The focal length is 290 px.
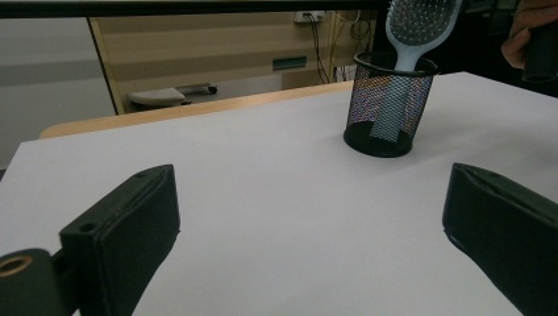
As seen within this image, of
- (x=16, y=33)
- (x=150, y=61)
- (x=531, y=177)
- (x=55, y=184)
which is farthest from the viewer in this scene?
(x=150, y=61)

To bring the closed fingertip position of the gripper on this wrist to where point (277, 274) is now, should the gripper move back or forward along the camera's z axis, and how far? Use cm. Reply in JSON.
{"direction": "forward", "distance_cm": 7.9}

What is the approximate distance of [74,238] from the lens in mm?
56

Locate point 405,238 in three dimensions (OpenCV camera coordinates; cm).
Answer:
(9.9, 6.3, 22.2)

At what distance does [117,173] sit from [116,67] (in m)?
1.17

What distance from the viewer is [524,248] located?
6.6 centimetres

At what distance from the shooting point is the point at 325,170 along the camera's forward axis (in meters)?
0.30

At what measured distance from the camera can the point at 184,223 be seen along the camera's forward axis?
230 mm

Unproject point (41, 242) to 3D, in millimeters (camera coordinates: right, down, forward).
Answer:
(-176, 63, 210)

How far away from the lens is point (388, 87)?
11.19 inches

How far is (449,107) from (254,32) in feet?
3.83

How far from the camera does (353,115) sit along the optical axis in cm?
32.9

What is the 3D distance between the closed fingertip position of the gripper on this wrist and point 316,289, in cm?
10.6

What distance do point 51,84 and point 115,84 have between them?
22.0 cm

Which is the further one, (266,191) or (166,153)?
(166,153)

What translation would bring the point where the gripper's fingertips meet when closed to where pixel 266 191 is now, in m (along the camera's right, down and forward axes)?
(-0.022, 0.024, 0.154)

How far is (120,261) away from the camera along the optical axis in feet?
0.21

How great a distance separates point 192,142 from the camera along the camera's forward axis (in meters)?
0.34

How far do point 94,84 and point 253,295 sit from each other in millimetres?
1327

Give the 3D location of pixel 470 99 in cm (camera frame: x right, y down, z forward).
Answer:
(33.2, -10.2, 49.2)

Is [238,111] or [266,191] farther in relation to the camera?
[238,111]

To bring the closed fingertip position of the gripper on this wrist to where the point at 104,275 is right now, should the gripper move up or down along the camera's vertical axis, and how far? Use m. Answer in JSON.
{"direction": "down", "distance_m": 0.017}

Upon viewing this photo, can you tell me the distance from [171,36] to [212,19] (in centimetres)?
19.9

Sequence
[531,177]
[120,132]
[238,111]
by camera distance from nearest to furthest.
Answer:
1. [531,177]
2. [120,132]
3. [238,111]

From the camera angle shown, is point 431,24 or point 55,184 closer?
point 55,184

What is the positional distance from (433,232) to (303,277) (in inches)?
4.57

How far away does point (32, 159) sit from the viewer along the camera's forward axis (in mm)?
301
